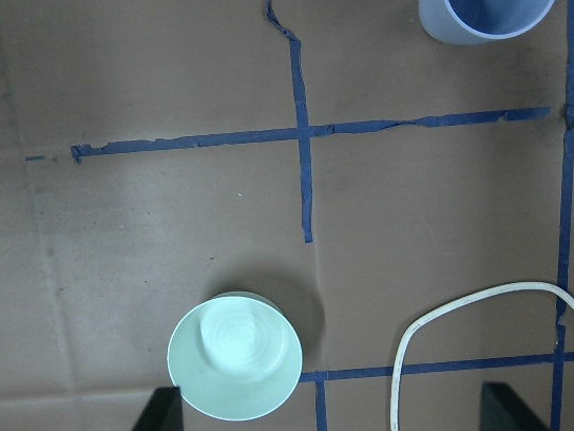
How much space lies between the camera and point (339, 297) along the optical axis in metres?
0.463

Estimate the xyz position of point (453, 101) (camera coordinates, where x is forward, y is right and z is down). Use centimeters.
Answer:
(42.3, 14.5, -9.9)

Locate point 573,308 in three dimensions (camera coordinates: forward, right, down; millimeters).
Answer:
(460, 274, 89)

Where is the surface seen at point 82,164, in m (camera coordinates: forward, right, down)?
(0.439, -0.182, -0.046)

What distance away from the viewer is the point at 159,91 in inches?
16.70

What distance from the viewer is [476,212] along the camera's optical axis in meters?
0.444

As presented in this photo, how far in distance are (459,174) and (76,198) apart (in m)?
0.347

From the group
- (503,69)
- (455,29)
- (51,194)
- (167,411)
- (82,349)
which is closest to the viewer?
(167,411)

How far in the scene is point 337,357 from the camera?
47.6cm

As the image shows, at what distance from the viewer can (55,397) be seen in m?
0.489

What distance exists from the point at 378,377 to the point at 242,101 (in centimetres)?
29.4

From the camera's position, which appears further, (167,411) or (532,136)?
(532,136)

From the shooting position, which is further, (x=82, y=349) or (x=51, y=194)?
(x=82, y=349)

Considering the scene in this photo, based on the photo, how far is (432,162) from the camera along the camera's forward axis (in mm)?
434

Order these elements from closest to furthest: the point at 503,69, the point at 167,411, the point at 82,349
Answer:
the point at 167,411 → the point at 503,69 → the point at 82,349

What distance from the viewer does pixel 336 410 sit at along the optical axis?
1.602ft

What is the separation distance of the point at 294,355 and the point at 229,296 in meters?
0.083

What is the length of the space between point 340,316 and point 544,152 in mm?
239

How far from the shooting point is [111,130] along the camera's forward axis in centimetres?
43.2

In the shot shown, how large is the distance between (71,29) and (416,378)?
1.473 ft

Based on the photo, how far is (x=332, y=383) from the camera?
482 millimetres

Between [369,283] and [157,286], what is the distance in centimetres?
20.0
